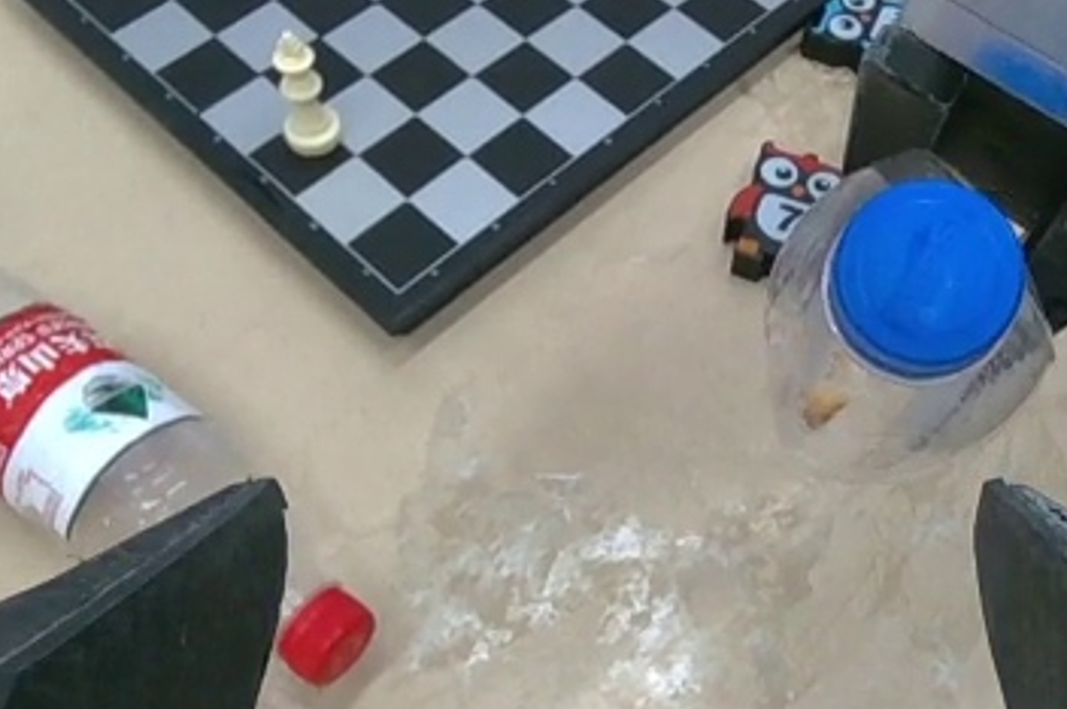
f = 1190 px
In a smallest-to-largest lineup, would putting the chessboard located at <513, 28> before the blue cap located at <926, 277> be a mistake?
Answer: yes
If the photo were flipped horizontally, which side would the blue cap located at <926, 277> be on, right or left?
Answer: left
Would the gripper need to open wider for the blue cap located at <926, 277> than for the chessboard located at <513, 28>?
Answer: no
